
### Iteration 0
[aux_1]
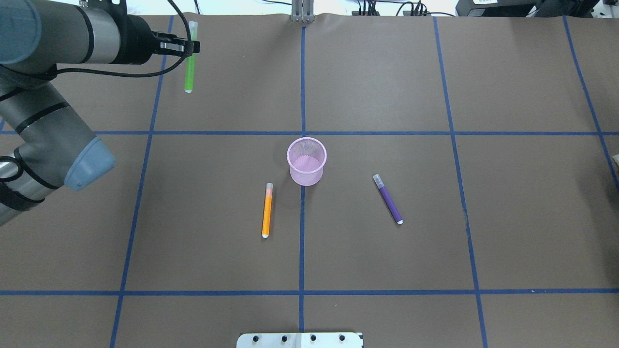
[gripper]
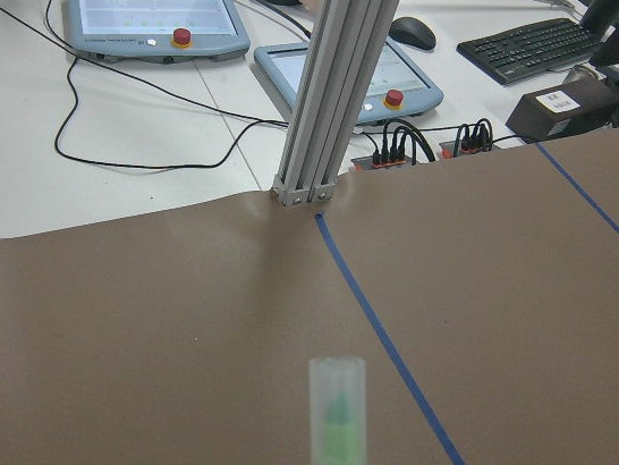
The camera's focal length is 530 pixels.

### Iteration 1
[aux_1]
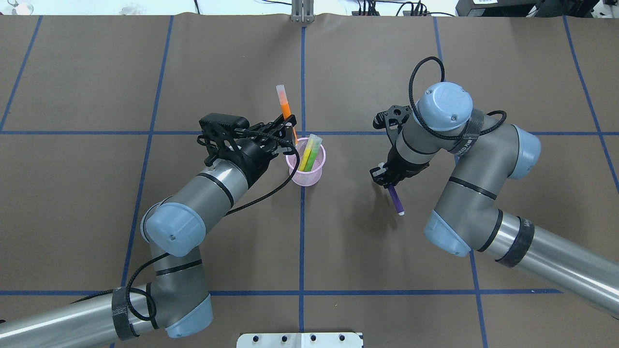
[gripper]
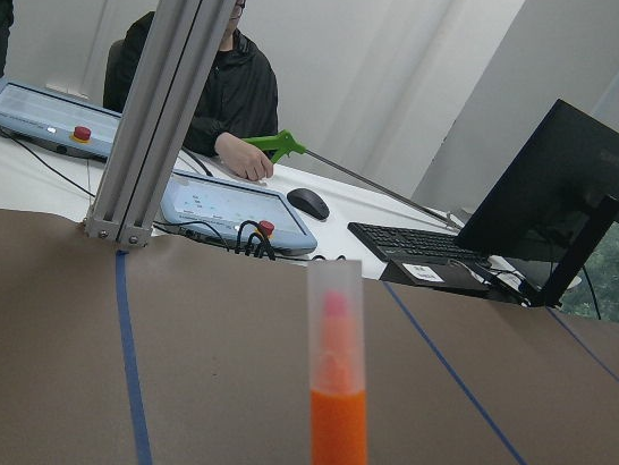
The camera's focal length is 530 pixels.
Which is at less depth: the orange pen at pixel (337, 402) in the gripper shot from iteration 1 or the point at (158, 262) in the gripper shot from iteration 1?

the orange pen at pixel (337, 402) in the gripper shot from iteration 1

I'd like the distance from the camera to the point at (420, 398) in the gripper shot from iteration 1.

around 58.4 centimeters

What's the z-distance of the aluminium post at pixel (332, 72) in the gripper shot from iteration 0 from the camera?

around 46.8 centimeters

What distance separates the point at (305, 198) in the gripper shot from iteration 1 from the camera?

around 120.5 centimeters

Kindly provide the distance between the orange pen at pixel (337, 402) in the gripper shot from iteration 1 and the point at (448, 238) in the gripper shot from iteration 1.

around 135.8 centimeters

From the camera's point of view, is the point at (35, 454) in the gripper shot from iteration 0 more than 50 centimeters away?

no

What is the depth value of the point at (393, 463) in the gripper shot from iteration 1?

around 47.9 centimeters

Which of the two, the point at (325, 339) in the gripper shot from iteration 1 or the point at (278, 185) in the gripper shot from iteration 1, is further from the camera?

the point at (278, 185) in the gripper shot from iteration 1

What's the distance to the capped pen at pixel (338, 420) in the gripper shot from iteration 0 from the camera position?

around 15.0 centimeters

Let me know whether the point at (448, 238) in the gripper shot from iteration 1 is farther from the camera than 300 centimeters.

no

